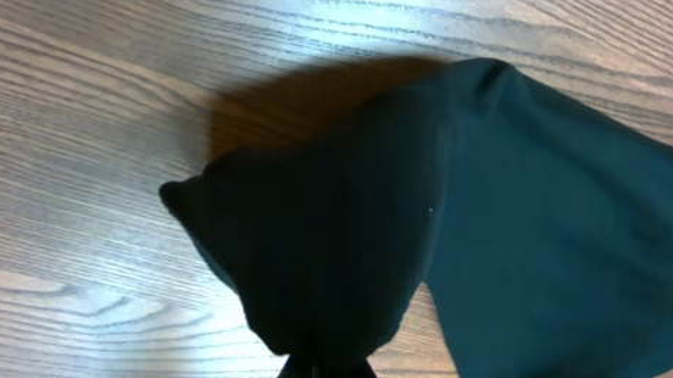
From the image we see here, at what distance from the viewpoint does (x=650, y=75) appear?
1.164 feet

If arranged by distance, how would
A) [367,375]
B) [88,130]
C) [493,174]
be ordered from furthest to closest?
[493,174]
[88,130]
[367,375]

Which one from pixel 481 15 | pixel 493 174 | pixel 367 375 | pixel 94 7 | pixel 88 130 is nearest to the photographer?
pixel 367 375

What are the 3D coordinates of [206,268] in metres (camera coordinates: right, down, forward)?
(-0.095, 0.058, 0.339)

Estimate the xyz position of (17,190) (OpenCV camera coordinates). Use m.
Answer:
(-0.205, 0.001, 0.295)

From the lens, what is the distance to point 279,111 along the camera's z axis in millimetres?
311

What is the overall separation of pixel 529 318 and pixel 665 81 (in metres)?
0.218

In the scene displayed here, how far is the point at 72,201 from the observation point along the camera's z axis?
0.305 m

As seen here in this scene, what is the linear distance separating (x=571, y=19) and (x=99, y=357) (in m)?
0.423

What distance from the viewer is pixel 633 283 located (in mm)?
413

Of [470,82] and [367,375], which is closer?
[367,375]

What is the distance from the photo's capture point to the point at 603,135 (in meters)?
0.352

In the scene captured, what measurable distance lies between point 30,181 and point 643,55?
437mm

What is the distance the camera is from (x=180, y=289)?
341mm

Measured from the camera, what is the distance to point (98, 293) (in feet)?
1.082

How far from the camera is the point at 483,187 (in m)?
0.350

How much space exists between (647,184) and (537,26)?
0.529 feet

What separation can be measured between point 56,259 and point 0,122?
0.096 m

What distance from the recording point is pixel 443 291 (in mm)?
380

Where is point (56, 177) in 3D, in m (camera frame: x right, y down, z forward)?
(-0.180, -0.007, 0.298)

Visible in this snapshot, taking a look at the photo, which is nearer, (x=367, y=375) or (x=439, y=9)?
(x=367, y=375)

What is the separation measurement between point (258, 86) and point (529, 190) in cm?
21.7

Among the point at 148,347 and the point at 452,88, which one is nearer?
the point at 452,88
